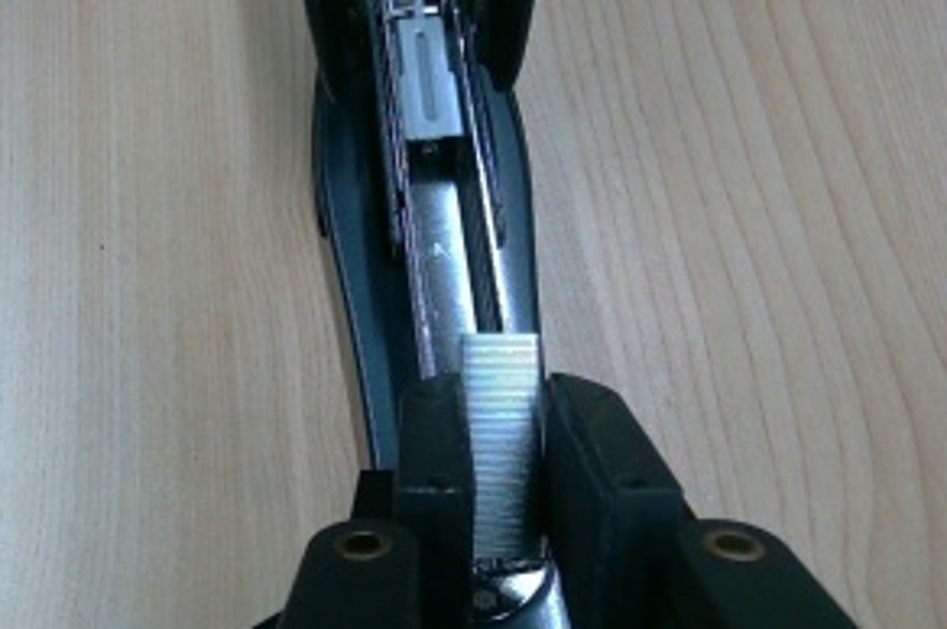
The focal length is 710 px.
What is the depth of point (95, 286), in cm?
17.1
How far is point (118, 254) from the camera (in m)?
0.174
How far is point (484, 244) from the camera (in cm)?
14.0
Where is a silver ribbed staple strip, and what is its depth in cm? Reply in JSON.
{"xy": [497, 355], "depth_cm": 10.8}
